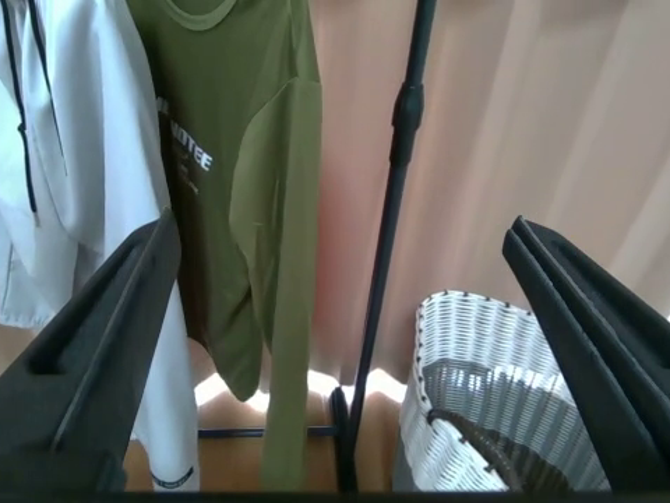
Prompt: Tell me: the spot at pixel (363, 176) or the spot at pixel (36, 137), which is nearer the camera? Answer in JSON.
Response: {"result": "spot at pixel (36, 137)"}

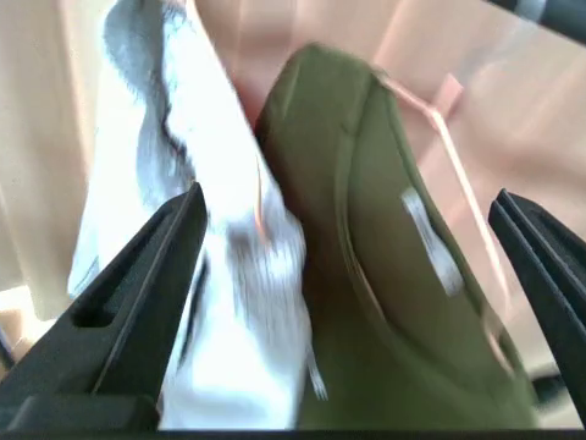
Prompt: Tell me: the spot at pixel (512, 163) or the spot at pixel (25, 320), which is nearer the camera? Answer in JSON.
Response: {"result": "spot at pixel (512, 163)"}

